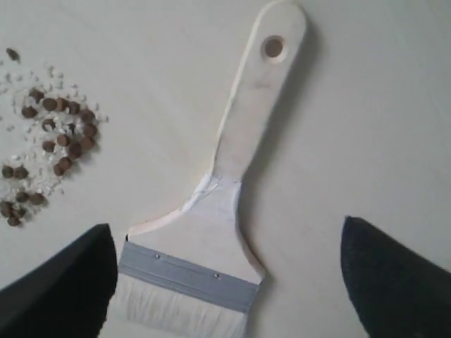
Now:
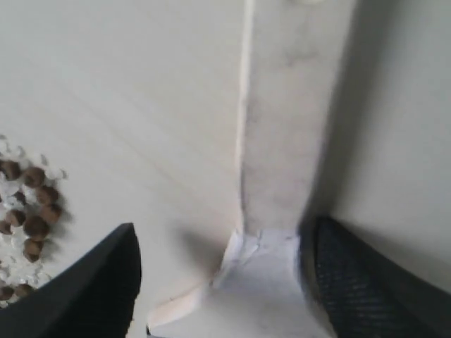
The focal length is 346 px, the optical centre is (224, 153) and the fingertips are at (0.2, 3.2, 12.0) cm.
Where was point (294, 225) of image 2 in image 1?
[240, 175]
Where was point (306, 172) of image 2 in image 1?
[253, 144]
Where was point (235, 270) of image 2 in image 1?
[200, 198]
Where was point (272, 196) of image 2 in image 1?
[232, 155]
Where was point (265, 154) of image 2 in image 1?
[235, 129]
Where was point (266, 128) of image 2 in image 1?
[239, 114]
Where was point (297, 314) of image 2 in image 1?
[228, 233]
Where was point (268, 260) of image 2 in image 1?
[221, 194]
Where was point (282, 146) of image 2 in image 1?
[245, 127]
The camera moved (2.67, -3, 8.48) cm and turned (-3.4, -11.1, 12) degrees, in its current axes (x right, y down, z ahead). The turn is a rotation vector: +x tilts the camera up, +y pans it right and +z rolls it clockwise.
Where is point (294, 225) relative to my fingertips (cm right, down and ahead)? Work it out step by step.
Same point in image 1: (240, 175)
Lens distortion: small
With the camera's turn undone = (240, 175) rotated by (3.4, 11.1, -12) degrees = (310, 144)
Parallax in y = 144 − 225 = -81 px
Pixels from centre = 144 − 153 = -9 px
Depth = (focal length × move down − pixels from centre × move ahead) / parallax = (346 × (-3) − (-9) × 8.48) / (-81) = (-1038 − (-76.32)) / (-81) = -961.68 / (-81) = 11.9 cm
Right of the camera = (x − centre x) × depth / focal length = (294 − 224) × 11.9 / 346 = 2.4 cm
Down from the camera = (y − centre y) × depth / focal length = (225 − 153) × 11.9 / 346 = 2.5 cm
From the fingertips = (right, down, depth) − fingertips = (2.4, 2.5, 11.9) − (0.2, 3.2, 12.0) = (2.2, -0.7, -0.1) cm
Would the fingertips close on that exact spot? maybe
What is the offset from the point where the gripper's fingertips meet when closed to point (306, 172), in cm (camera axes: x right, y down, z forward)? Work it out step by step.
Same point in image 1: (253, 144)
Lens distortion: small
With the camera's turn undone = (253, 144) rotated by (3.4, 11.1, -12) degrees = (317, 110)
Parallax in y = 110 − 172 = -62 px
Pixels from centre = 110 − 153 = -43 px
Depth = (focal length × move down − pixels from centre × move ahead) / parallax = (346 × (-3) − (-43) × 8.48) / (-62) = (-1038 − (-364.64)) / (-62) = -673.36 / (-62) = 10.9 cm
Right of the camera = (x − centre x) × depth / focal length = (306 − 224) × 10.9 / 346 = 2.6 cm
Down from the camera = (y − centre y) × depth / focal length = (172 − 153) × 10.9 / 346 = 0.6 cm
From the fingertips = (right, down, depth) − fingertips = (2.6, 0.6, 10.9) − (0.2, 3.2, 12.0) = (2.4, -2.6, -1.1) cm
Would the fingertips close on that exact spot? no
